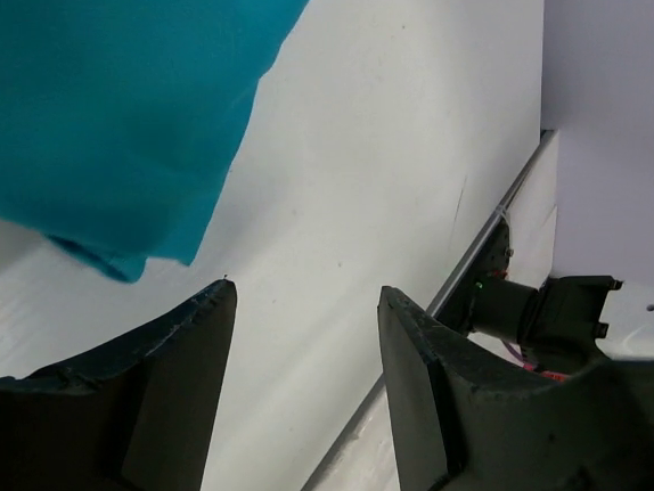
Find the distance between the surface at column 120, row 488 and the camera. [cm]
7.2 cm
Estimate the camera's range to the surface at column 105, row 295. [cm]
17.8 cm
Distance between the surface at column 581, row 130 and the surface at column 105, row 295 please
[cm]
61.9 cm
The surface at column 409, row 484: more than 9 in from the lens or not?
no
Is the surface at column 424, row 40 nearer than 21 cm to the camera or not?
no
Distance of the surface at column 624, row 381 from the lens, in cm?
3.4 cm
